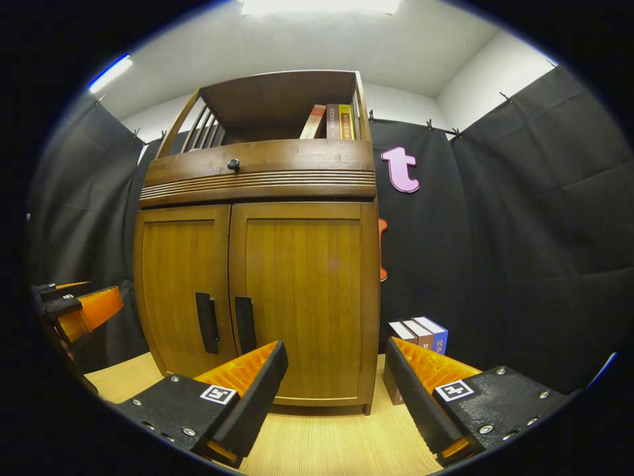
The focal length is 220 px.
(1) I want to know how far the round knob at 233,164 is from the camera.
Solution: Around 39.5 centimetres.
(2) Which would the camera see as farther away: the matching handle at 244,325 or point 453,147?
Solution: Point 453,147 is more distant.
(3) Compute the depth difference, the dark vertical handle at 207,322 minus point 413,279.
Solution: Roughly -53.7 centimetres.
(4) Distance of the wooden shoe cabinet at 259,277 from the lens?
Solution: About 38.9 centimetres.
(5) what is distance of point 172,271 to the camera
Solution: Around 39.1 centimetres.
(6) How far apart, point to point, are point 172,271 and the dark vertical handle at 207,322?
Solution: Approximately 15.9 centimetres.
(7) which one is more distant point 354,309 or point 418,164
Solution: That would be point 418,164.
